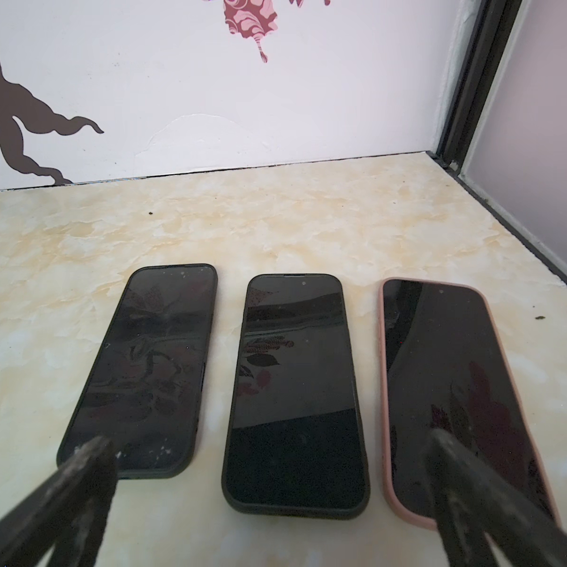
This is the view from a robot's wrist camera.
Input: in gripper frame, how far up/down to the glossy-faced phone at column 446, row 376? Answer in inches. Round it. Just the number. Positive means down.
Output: 2
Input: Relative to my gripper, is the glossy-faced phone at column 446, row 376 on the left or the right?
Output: right
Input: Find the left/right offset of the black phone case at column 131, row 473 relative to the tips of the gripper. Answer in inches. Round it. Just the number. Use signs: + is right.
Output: -3
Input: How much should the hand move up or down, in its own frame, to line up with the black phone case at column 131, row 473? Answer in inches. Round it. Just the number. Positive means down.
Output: 3
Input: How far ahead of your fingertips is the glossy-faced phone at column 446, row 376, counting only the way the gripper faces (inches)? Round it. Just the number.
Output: 3
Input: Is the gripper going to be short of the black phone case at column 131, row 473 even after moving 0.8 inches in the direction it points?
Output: yes
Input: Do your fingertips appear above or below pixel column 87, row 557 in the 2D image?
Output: above
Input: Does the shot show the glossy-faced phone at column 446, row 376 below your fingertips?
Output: no
